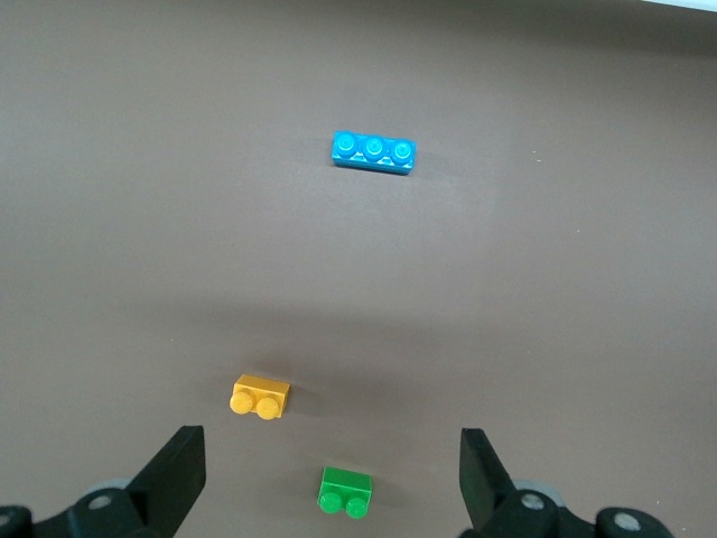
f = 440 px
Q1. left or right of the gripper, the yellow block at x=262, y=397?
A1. left

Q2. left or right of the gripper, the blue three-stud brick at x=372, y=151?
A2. right

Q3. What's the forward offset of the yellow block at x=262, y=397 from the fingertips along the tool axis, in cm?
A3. about 34.6 cm

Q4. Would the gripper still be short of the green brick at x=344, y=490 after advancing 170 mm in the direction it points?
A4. yes

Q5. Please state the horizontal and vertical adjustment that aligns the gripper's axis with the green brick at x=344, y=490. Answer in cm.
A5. 1.2 cm left; 23.4 cm down

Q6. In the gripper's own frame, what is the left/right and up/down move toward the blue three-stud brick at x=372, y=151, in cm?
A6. 2.1 cm right; 16.9 cm up

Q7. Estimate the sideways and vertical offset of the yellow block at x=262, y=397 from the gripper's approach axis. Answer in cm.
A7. 10.9 cm left; 11.6 cm down

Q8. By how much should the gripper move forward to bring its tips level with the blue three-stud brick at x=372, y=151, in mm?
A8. about 336 mm

